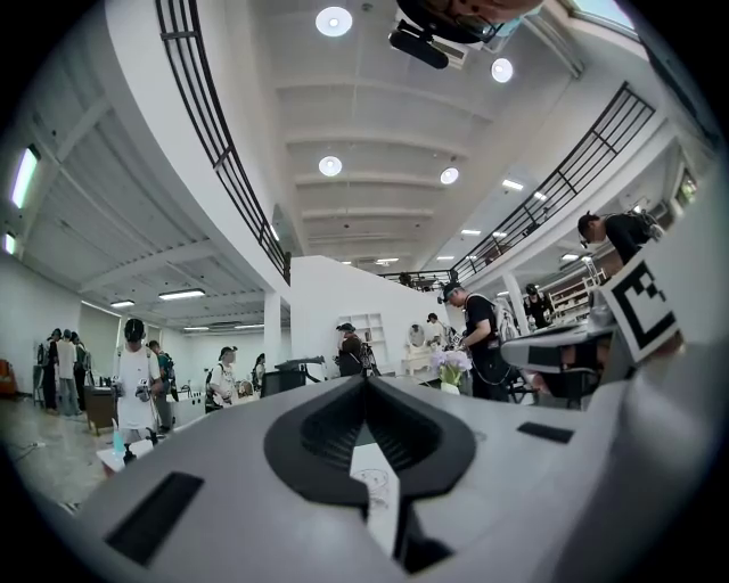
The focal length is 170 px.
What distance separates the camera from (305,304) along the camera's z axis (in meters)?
4.11

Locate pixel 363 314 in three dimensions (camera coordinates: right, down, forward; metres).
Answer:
(0.017, 0.580, 4.112)

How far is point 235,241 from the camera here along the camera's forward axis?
71.75 inches

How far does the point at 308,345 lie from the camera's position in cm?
377.2

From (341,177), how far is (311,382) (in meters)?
5.92

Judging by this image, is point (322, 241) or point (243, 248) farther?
point (322, 241)

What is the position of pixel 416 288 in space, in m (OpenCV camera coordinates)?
(2.158, -0.088, 6.830)

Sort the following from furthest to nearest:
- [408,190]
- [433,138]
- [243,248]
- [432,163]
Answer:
[408,190]
[432,163]
[433,138]
[243,248]

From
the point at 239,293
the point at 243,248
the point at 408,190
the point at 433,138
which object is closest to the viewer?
the point at 243,248

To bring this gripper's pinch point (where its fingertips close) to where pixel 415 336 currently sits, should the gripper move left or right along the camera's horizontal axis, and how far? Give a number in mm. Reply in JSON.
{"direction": "right", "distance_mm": 1306}

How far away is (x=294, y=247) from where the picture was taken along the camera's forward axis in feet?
22.94

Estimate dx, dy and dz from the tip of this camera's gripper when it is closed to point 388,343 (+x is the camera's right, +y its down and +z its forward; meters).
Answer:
(0.601, 1.192, 3.845)

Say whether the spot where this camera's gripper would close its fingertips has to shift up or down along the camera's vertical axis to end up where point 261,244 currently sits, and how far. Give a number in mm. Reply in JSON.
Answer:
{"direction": "up", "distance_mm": 917}

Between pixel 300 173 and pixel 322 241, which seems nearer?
pixel 300 173

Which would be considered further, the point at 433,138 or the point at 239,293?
the point at 433,138

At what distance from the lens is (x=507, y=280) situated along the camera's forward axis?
163.13 inches

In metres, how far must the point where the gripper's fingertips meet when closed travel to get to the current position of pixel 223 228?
2.28

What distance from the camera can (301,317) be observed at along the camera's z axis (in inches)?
157.27

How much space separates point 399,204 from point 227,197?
6.39 metres

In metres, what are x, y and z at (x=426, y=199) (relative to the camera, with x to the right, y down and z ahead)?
(2.667, -3.842, 6.532)

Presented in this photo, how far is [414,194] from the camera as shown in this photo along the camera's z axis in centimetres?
622.6

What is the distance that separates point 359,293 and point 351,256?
5448mm

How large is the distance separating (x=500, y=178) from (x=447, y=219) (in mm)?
2816

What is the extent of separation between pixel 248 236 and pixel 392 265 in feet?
28.88

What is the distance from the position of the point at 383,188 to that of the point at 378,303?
14.598ft

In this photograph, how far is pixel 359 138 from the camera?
3.87 m

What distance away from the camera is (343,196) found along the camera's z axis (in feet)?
19.54
